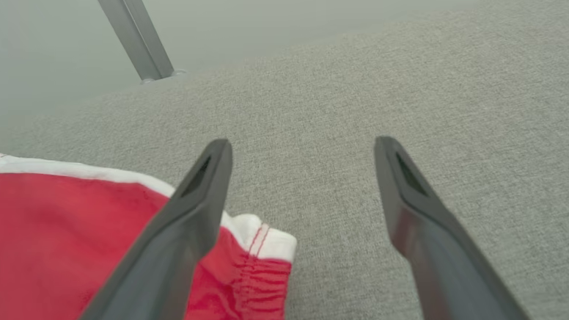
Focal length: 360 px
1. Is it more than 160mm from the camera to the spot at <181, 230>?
no
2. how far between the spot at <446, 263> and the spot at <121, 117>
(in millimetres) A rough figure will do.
approximately 336mm
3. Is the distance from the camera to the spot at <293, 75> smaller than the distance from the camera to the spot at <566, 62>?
no
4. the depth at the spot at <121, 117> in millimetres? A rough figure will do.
approximately 343mm
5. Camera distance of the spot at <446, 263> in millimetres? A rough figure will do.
approximately 70mm
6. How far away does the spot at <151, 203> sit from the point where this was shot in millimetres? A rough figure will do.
approximately 228mm
